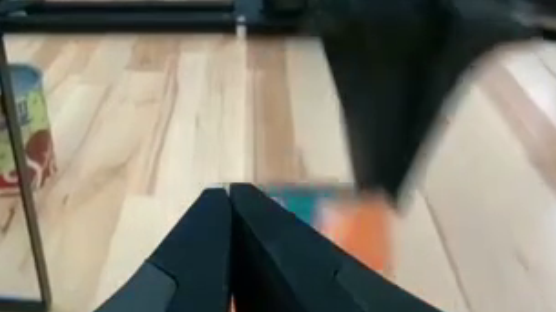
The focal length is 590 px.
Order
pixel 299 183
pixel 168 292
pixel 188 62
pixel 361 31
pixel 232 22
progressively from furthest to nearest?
pixel 232 22 > pixel 188 62 > pixel 299 183 > pixel 361 31 > pixel 168 292

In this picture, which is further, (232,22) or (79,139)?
(232,22)

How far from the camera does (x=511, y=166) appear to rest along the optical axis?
19.73 inches

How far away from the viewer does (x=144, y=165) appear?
475 mm

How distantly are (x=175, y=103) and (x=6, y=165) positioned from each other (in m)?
0.191

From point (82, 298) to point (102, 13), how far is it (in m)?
0.480

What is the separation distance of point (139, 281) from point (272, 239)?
2.1cm

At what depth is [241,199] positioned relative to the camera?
0.098 meters

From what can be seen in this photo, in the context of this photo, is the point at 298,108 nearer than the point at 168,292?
No

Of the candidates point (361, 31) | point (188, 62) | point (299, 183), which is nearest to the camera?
point (361, 31)

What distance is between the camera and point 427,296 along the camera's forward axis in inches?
14.87

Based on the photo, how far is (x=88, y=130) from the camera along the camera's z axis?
0.514 m

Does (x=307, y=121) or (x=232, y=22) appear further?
(x=232, y=22)

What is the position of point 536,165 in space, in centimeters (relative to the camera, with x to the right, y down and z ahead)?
(19.7, 0.5, 50.3)

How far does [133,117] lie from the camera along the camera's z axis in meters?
0.537

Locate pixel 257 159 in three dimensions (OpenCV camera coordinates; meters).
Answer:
(-0.018, 0.003, 0.489)

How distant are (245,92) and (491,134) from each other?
22.1cm

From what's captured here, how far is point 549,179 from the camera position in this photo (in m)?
0.489

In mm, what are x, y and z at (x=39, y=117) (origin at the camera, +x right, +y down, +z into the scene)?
(-179, -28, 419)

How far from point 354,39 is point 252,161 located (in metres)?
0.289

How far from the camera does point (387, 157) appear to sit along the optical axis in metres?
0.226

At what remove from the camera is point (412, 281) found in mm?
387
